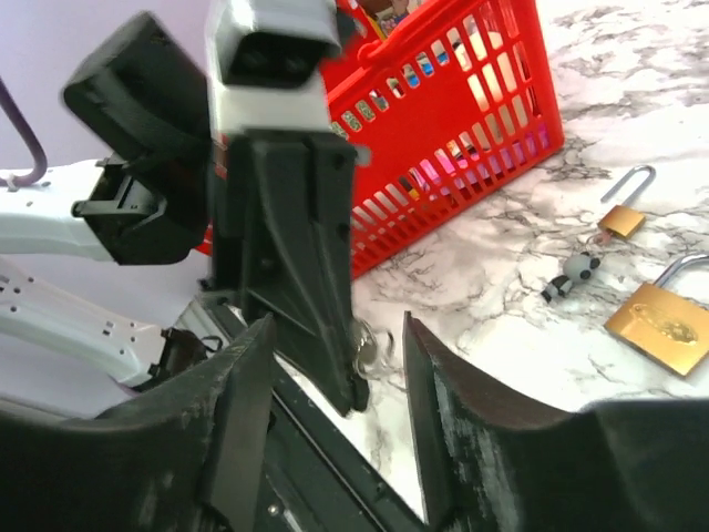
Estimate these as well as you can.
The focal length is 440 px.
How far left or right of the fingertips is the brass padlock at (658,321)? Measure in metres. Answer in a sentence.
The horizontal offset in the image from the tool tip to the brass padlock at (658,321) is 0.24 metres right.
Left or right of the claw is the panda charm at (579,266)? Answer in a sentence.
To center on the panda charm at (579,266), the arm must translate right.
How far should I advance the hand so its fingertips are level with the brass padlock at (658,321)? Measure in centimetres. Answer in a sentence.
Along where the gripper points, the separation between its tips and the brass padlock at (658,321) is 10 centimetres.
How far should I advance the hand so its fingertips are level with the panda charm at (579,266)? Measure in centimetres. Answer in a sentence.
Along the tool axis, the panda charm at (579,266) sits beyond the tool tip by 17 centimetres.
